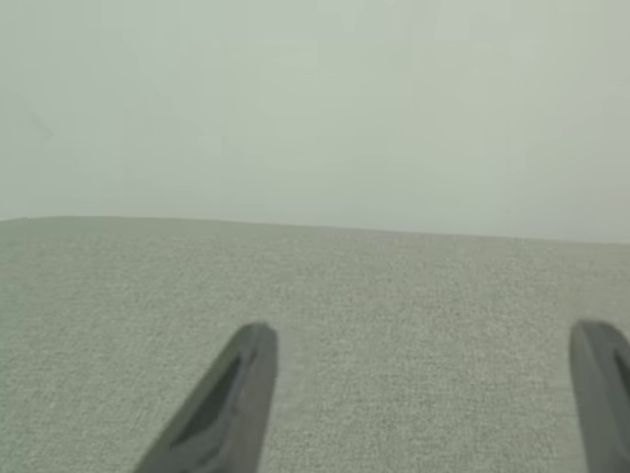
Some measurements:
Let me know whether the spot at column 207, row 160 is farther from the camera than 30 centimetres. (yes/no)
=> Yes
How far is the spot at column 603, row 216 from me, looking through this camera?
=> 62.7 centimetres
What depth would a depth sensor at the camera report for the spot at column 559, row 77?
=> 59.3 centimetres
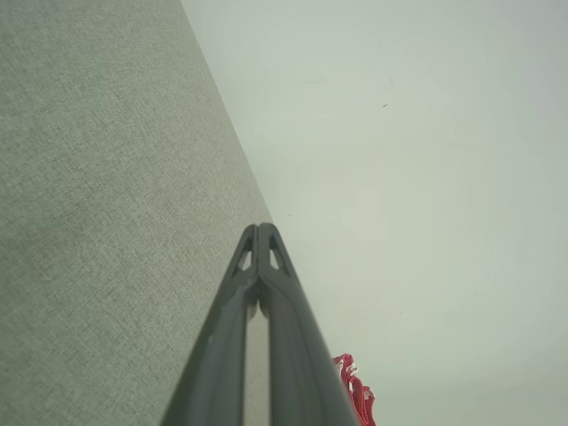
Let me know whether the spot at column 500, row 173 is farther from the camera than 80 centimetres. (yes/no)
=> No
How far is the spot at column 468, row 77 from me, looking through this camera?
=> 45.2 centimetres
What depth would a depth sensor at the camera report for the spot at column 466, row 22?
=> 42.4 centimetres
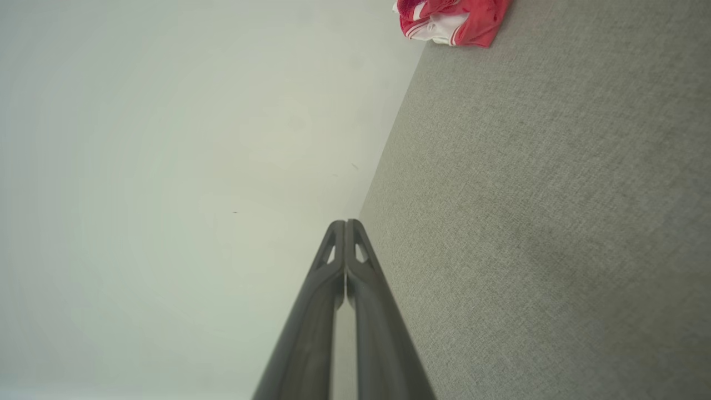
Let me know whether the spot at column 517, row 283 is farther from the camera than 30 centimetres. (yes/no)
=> No
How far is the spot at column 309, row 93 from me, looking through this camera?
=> 53.9 centimetres
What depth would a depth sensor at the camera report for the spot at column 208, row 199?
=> 61.6 centimetres
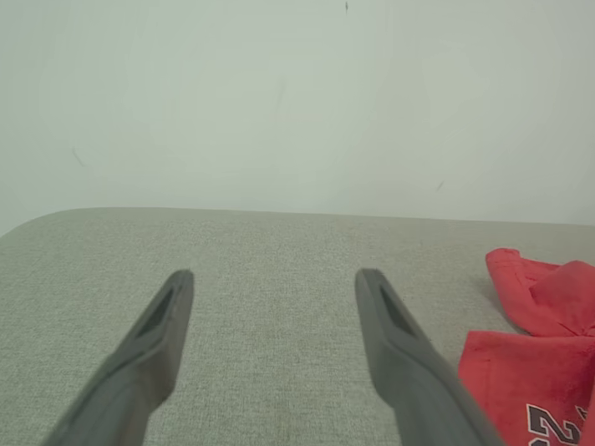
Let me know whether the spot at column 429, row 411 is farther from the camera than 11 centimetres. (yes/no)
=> No
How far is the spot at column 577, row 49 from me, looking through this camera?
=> 63.4 centimetres
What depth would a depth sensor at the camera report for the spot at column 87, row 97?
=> 60.6 centimetres
